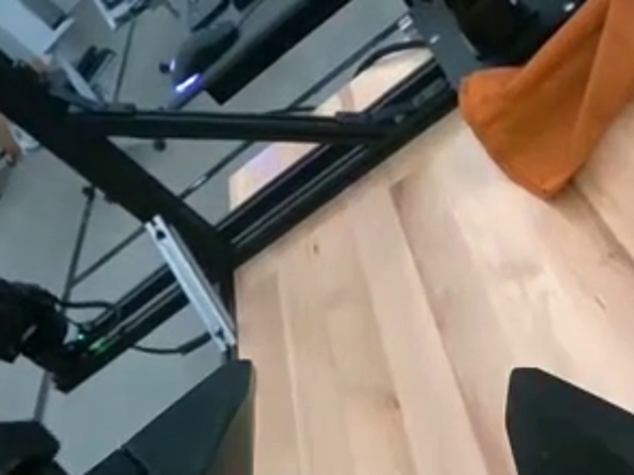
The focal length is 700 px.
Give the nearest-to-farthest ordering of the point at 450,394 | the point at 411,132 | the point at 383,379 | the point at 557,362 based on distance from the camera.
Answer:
the point at 557,362
the point at 450,394
the point at 383,379
the point at 411,132

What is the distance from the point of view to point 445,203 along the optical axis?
0.599 m

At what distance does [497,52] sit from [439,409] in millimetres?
341

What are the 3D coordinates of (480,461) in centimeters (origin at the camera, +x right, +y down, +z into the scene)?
(10.2, 14.0, 42.9)

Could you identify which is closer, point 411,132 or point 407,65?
point 411,132

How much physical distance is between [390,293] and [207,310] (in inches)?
8.18

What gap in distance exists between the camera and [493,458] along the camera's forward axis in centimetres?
42.4

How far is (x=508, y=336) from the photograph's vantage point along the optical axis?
0.474 metres

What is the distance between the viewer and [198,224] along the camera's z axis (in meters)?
0.730

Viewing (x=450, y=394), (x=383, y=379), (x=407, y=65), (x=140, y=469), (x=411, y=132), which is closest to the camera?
(x=140, y=469)

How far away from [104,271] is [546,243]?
2.948 m

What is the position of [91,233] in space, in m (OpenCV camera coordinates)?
(-1.172, -0.019, 3.602)

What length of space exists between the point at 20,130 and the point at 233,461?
0.618 metres

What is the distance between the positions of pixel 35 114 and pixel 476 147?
0.393m

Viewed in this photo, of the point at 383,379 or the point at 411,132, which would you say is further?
the point at 411,132

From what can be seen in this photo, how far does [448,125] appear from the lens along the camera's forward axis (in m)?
0.665

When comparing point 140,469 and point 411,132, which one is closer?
point 140,469

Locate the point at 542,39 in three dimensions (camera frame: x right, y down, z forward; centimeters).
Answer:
(19.4, -17.0, 61.3)

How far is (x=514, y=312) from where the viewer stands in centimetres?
48.2

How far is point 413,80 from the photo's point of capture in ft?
2.313

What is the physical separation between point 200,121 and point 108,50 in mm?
3491

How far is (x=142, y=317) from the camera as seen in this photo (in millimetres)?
805

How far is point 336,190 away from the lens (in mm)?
718
